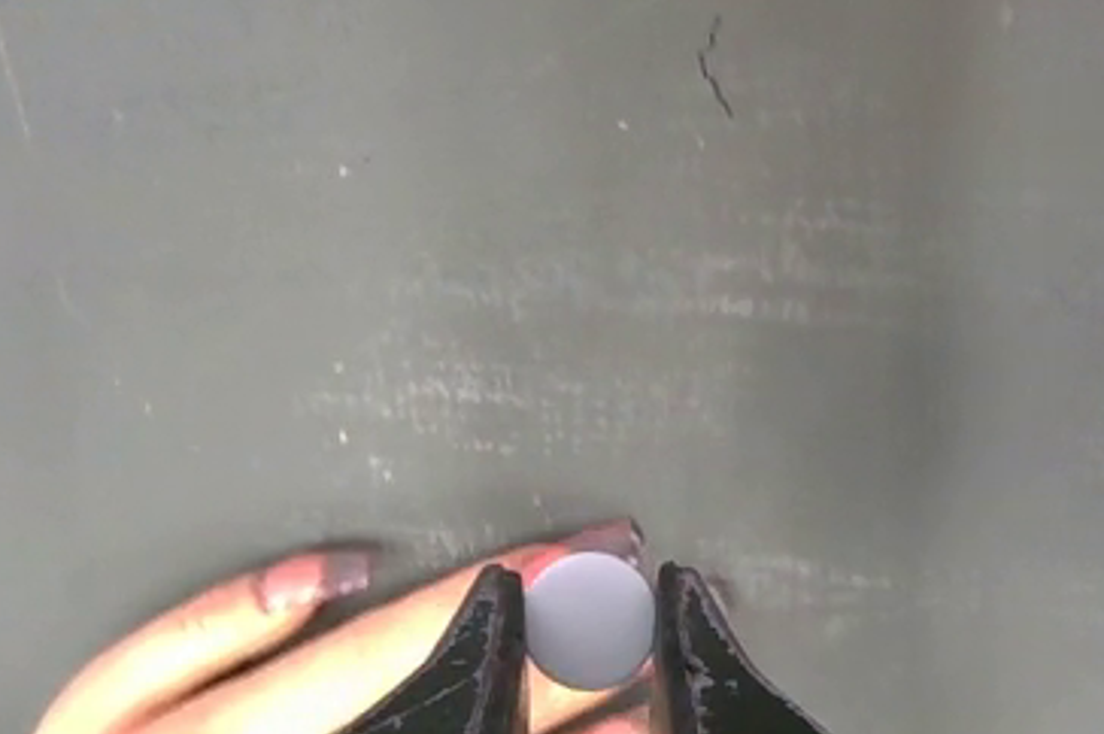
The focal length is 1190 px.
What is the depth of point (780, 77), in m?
0.20
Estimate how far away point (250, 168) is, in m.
0.23
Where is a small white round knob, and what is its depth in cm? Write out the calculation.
Pixel: (586, 605)
Edge pixels: (589, 553), (589, 690)
Apparent size = 690 - 553 = 137 px
Physical size ≈ 1.5 cm
Depth = focal length * physical size / apparent size = 1190 * 1.5 / 137 = 13.0 cm
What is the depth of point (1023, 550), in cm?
19.8
